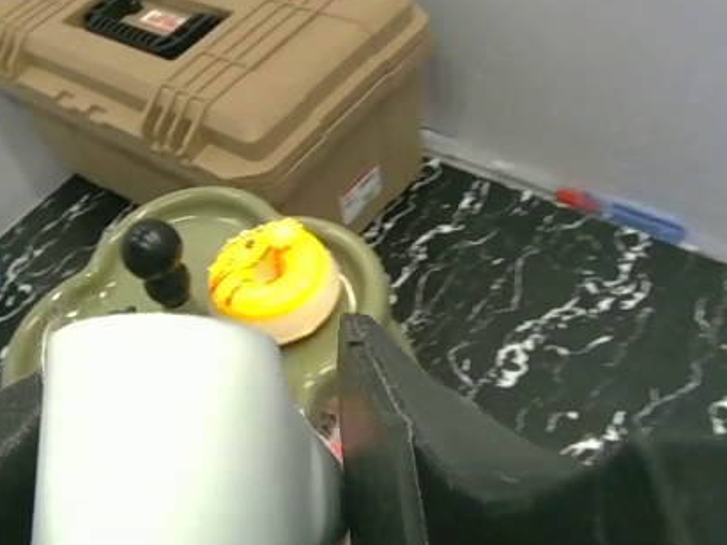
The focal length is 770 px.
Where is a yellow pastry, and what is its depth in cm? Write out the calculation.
Location: (276, 278)
Opposite edges: (229, 242), (320, 320)
Apparent span = √((320 − 229)² + (320 − 242)²) = 120 px
Actual span ≈ 6.4 cm
Depth = focal length × actual span / apparent span = 770 × 6.4 / 120 = 41.1 cm
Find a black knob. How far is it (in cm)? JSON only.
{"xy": [151, 239], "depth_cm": 35.1}
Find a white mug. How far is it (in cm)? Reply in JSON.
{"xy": [188, 473], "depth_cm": 8.6}
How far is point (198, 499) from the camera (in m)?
0.085
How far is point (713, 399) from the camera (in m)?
0.566
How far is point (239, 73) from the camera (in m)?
0.606
